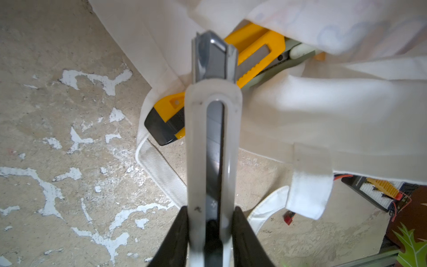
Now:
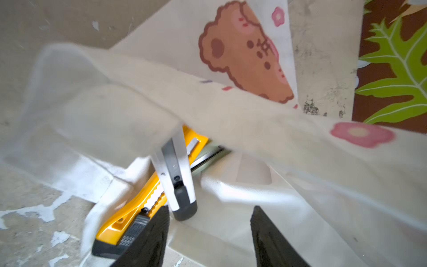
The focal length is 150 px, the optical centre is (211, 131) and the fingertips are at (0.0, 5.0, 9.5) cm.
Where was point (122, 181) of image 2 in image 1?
[174, 72]
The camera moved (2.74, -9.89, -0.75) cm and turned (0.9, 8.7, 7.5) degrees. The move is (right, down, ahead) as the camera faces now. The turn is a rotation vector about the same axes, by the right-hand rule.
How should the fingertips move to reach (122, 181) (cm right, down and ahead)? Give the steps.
Same point in image 1: (174, 72)
Lens distortion: small
Without the rotation = (174, 72) rotated by (-0.9, -8.7, -7.5) degrees = (141, 79)
Disparity in y = 79 - 181 = -102 px
Pixels from centre = 79 - 131 = -52 px
Depth = (focal length * move down - pixels from centre * move ahead) / disparity = (150 * (-9.89) - (-52) * (-0.75)) / (-102) = (-1483.5 - 39) / (-102) = -1522.5 / (-102) = 14.9 cm
Right of the camera ~ -8.9 cm
Down from the camera ~ 4.7 cm
From the fingertips = (right, down, depth) - fingertips = (-8.9, 4.7, 14.9) - (0.0, 5.0, 9.5) = (-8.9, -0.3, 5.4) cm
Is that point where the fingertips would close? no
